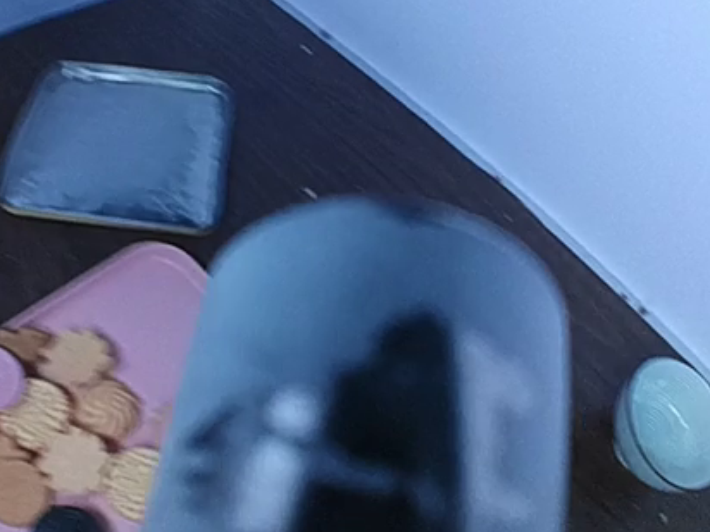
To push the pink tray at <140, 298> off the farther of the photo's left and right edges, which side of it do I poke, left or right? left
Sorting detections by x ascending, would the pink tray at <140, 298> come after or before an object sitting exactly at the image centre? before
